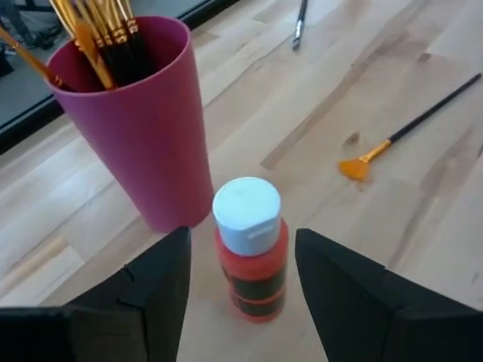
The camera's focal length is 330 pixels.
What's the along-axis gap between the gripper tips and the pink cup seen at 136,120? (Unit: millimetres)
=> approx. 59mm
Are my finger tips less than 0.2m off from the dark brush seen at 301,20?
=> no
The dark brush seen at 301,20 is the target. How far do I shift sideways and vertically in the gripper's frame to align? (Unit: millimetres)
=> 99mm to the right and 110mm up
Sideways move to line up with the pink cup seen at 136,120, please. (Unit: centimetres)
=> 4.7cm to the left
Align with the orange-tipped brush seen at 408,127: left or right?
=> right
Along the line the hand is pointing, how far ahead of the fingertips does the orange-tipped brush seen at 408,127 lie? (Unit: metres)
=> approx. 0.175m
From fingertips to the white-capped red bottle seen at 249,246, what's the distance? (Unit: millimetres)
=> approx. 21mm
